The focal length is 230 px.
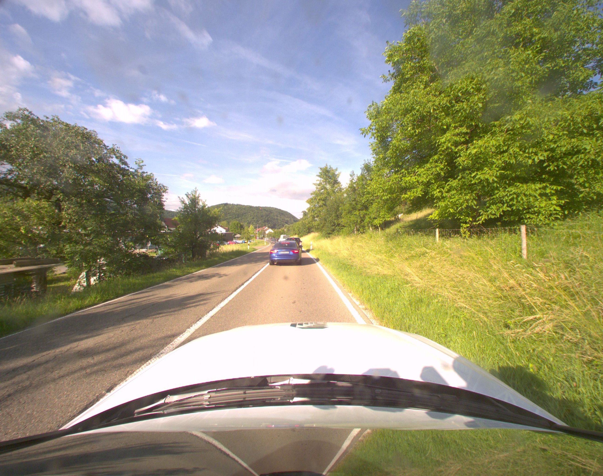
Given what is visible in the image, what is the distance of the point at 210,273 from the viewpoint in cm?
989

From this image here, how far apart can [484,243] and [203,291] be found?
28.9 ft

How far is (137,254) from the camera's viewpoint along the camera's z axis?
10680 millimetres

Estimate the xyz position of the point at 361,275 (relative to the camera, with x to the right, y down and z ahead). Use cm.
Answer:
(207, 142, 842)

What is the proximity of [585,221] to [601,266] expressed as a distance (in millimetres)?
5974

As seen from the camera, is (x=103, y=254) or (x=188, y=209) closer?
(x=103, y=254)

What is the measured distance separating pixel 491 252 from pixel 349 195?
739 inches

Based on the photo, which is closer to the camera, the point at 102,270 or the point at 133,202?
the point at 102,270

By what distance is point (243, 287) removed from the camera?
7115 millimetres

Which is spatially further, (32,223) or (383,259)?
(383,259)

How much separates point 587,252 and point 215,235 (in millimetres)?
18711

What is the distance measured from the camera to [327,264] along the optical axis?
12070 millimetres

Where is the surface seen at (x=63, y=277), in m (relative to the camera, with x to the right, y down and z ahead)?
(-16.60, 2.78, 15.47)

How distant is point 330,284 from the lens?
7.42m

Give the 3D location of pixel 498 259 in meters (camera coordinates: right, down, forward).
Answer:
(4.84, 0.56, 5.66)

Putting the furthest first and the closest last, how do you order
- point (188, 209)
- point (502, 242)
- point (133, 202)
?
1. point (188, 209)
2. point (133, 202)
3. point (502, 242)

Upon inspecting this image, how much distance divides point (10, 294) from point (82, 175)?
4.51 metres

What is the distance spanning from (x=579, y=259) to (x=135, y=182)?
14.4 meters

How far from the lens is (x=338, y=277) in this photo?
8546 mm

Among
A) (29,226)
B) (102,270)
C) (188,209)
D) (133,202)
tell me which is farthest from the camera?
(188,209)

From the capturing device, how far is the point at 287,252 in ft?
39.6

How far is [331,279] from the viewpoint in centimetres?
829

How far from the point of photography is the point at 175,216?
18.4 meters
